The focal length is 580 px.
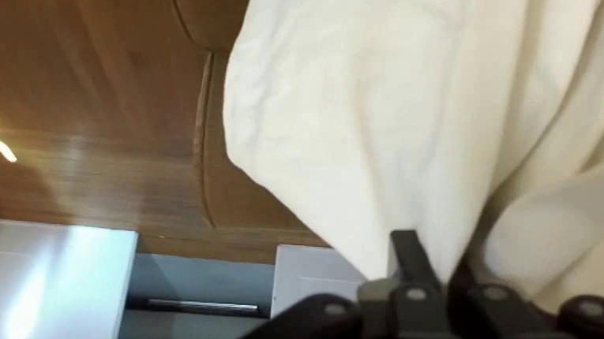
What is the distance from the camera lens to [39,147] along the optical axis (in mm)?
2538

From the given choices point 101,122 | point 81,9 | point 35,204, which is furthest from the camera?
point 35,204

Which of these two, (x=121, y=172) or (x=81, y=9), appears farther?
(x=121, y=172)

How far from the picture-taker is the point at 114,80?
204.4 cm

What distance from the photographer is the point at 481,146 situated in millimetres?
155

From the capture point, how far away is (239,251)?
13.494 ft

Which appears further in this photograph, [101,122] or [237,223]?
[101,122]

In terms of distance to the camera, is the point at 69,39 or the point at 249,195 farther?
the point at 69,39

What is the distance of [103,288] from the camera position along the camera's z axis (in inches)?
148.32

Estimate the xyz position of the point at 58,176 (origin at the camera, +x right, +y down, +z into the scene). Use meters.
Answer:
(-1.171, 0.035, 2.825)

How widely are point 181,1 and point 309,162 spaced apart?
862 millimetres

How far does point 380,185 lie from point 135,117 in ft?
7.287

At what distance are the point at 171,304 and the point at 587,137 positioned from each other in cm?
597.5

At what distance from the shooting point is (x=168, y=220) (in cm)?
355.2

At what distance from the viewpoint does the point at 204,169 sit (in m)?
1.196

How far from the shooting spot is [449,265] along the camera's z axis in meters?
0.146

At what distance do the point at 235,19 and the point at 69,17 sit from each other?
95.4cm

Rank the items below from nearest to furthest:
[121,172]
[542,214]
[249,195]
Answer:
[542,214]
[249,195]
[121,172]

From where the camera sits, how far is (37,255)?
3.676 metres

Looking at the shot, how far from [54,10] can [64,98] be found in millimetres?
508

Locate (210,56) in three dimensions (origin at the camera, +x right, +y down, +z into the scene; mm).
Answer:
(-172, -213, 1115)

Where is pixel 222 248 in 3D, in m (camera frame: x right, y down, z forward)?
(-0.558, 0.558, 4.040)

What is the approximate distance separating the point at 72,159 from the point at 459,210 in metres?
2.718
